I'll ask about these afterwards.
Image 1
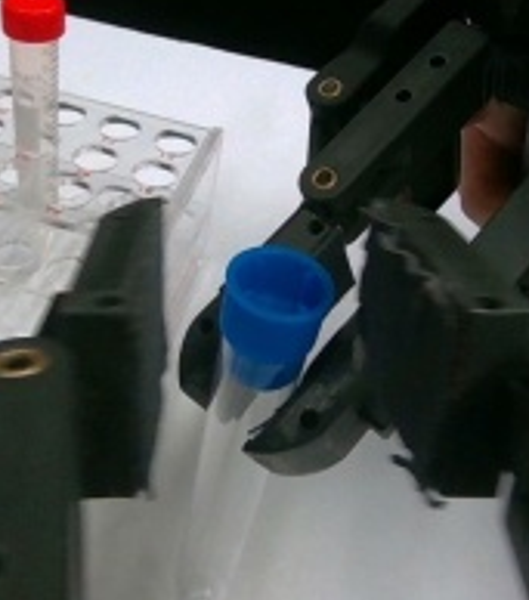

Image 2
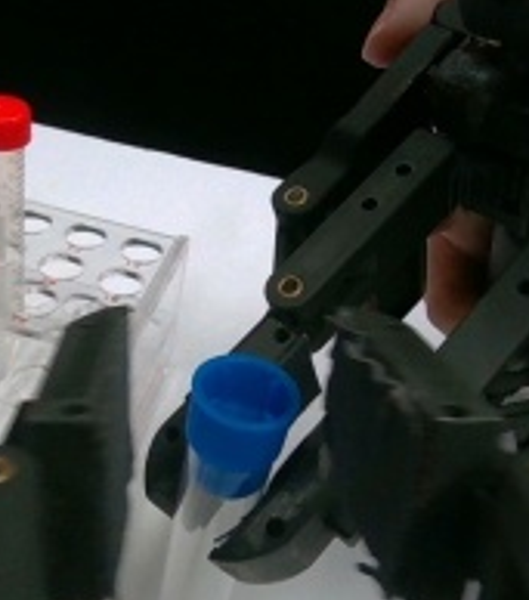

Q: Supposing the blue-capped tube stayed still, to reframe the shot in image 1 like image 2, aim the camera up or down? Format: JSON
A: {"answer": "up"}
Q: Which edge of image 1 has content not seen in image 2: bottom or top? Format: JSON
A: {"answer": "bottom"}
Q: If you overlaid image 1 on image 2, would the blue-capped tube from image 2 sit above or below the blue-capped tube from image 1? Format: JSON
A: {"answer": "below"}
